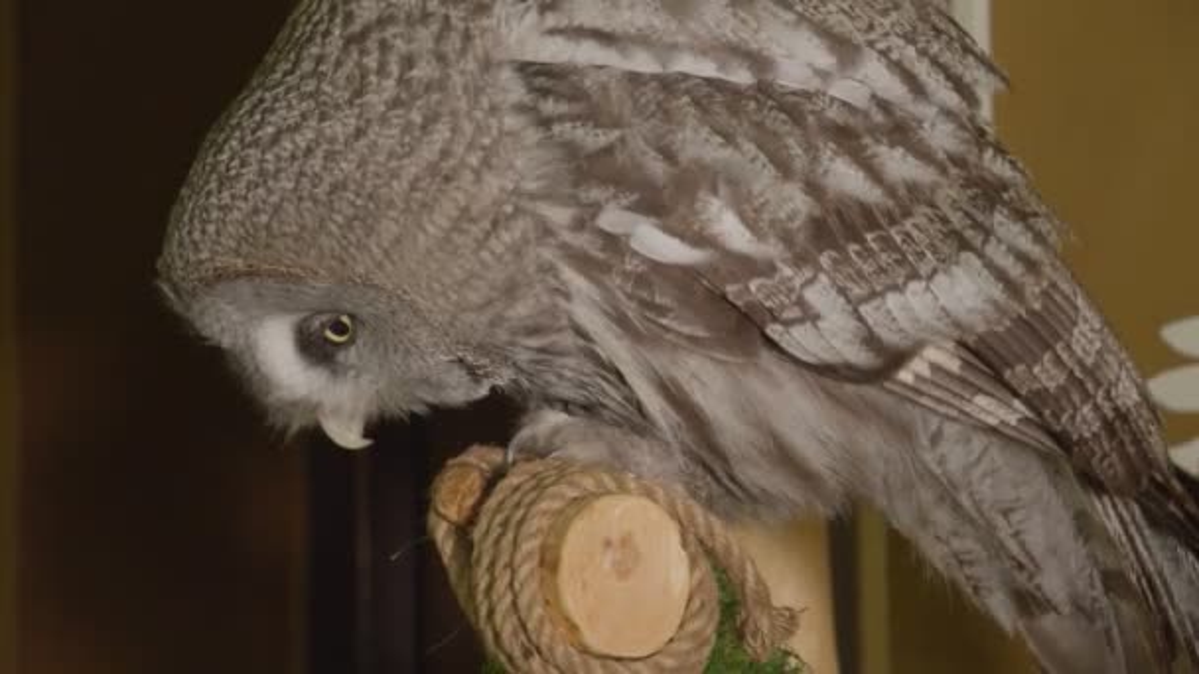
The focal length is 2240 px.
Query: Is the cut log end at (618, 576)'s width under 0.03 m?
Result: nope
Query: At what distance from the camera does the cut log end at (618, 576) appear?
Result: 1.024 m
